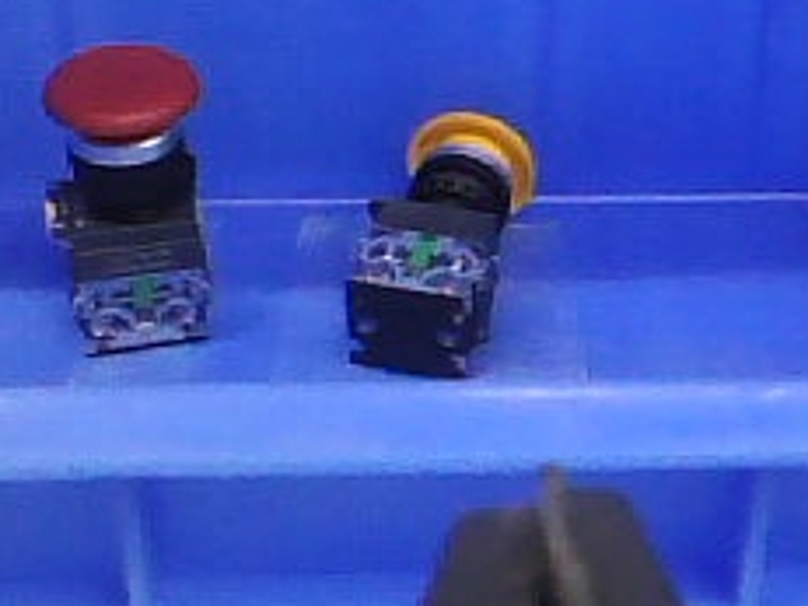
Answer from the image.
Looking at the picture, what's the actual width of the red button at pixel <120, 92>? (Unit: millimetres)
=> 37 mm.
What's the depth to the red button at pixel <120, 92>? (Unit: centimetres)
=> 41.0 cm.
